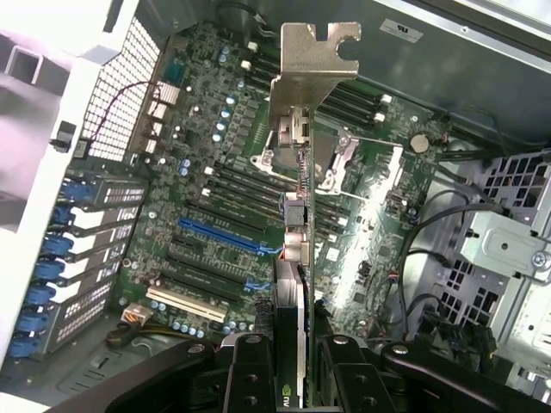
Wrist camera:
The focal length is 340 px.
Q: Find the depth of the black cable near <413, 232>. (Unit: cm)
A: 36.2 cm
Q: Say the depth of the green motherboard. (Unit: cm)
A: 35.5 cm
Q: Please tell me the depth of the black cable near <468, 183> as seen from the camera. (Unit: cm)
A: 38.1 cm
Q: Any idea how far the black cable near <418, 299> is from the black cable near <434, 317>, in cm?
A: 4.3 cm
